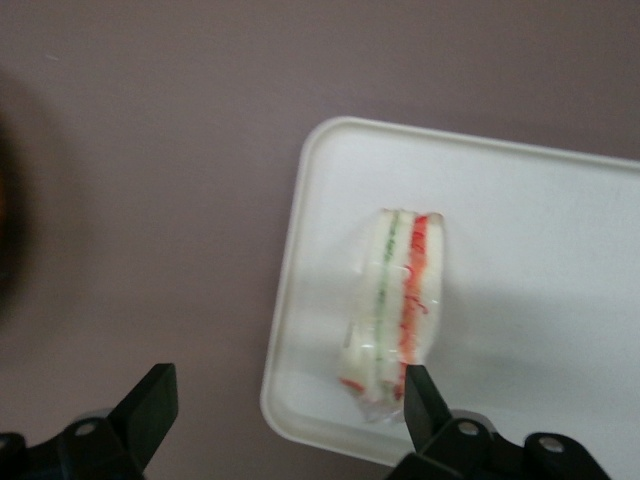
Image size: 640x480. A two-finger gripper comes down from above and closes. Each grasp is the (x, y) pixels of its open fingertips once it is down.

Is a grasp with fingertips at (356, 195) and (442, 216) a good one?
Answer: No

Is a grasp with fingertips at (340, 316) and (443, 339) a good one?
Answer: Yes

